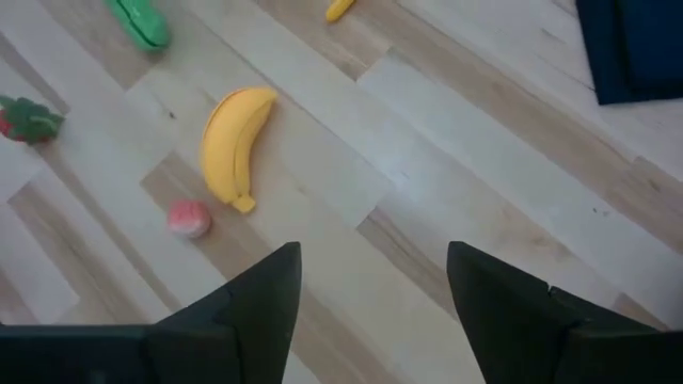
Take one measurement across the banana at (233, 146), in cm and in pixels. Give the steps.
Physical size ≈ 8.5 cm
Edges: (222, 201), (245, 89)
Size in the image = √((245 − 222)² + (201 − 89)²) = 114 px
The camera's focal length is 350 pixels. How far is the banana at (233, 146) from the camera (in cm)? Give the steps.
Distance = focal length × physical size / size in the image = 350 × 8.5 / 114 = 26.1 cm
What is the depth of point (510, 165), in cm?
25.1
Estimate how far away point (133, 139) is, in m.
0.28
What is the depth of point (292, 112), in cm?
27.7
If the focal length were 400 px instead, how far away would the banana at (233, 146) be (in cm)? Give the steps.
Distance = focal length × physical size / size in the image = 400 × 8.5 / 114 = 29.8 cm
